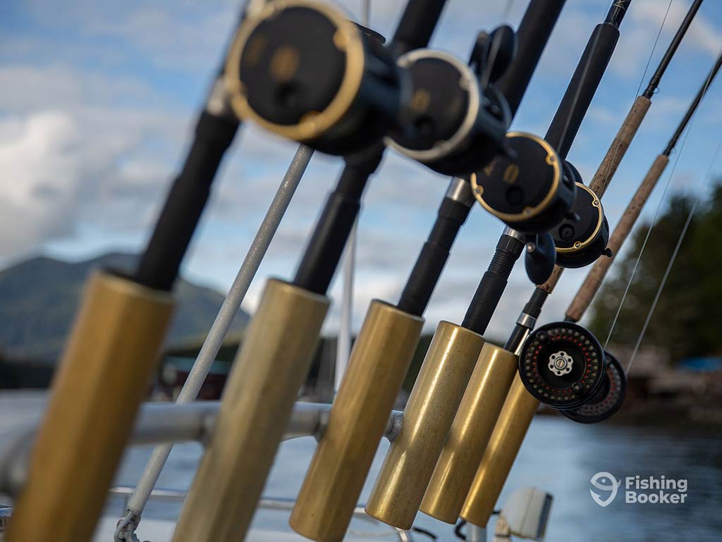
Can you see whether the brass rod holder near (424, 426) or the conventional reel near (455, 106) is farther from the camera?
The brass rod holder.

how far away is pixel (360, 427) from the camera in this shot
I need it in m.
1.5 m.

Estimate the distance that separates the conventional reel near (455, 106) and the brass rod holder near (424, 426). I need it in m.
0.5 m.

How far off is pixel (192, 189) from whoever took this picture (m)?
1.3 m.

